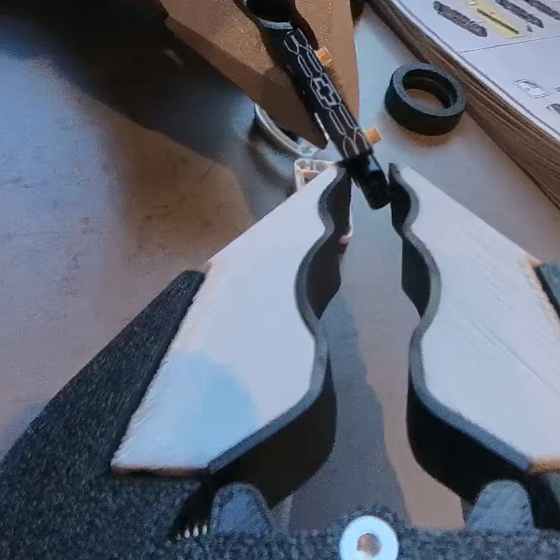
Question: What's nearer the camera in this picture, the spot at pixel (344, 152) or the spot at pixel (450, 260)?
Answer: The spot at pixel (450, 260)

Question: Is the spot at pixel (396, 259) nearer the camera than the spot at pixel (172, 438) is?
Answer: Nope

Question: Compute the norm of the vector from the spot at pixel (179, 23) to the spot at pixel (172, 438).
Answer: 0.135m

